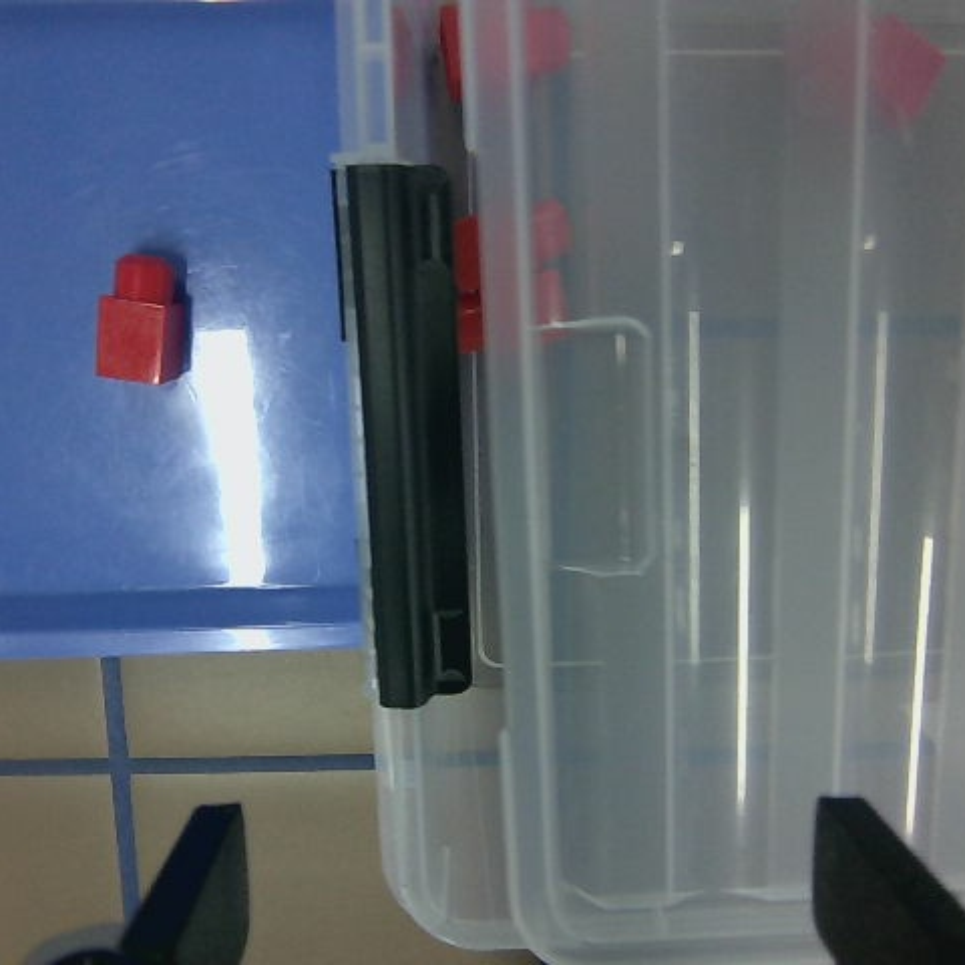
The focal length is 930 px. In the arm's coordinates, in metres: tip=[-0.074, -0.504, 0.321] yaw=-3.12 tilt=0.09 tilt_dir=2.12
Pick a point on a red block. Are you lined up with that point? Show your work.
Red block: pixel (139, 320)
Going straight down, the gripper lands at: (469, 566)
Offset right in the image ~ -0.143 m
Offset up in the image ~ 0.084 m
Image right, in the arm's axes = (cos(yaw), sin(yaw)) = (cos(-3.12), sin(-3.12)) = (-1.000, -0.022)
Image up, in the arm's axes = (-sin(yaw), cos(yaw)) = (0.022, -1.000)
Move = offset right * image right + offset up * image up = -0.143 * (-1.000, -0.022) + 0.084 * (0.022, -1.000) = (0.145, -0.081) m
New position = tip + move = (-0.074, -0.504) + (0.145, -0.081) = (0.071, -0.585) m
Distance to move = sqrt(0.145**2 + (-0.081)**2) = 0.166 m
Lined up (within 0.02 m)? 0.166 >= 0.02, so no
